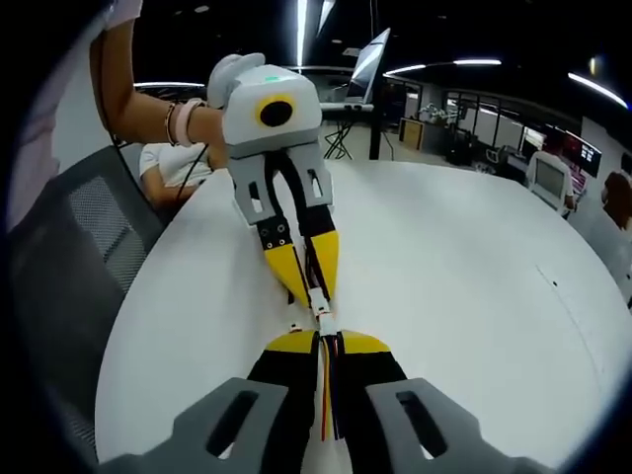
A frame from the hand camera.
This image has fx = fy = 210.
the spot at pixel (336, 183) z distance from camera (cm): 39.4
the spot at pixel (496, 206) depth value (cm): 36.1
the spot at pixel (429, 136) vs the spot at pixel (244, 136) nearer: spot at pixel (244, 136)
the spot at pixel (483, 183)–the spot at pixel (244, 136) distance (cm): 67.7
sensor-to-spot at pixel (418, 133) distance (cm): 347.8
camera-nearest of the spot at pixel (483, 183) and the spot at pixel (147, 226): spot at pixel (147, 226)
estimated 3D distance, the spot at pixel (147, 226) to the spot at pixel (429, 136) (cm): 450.2
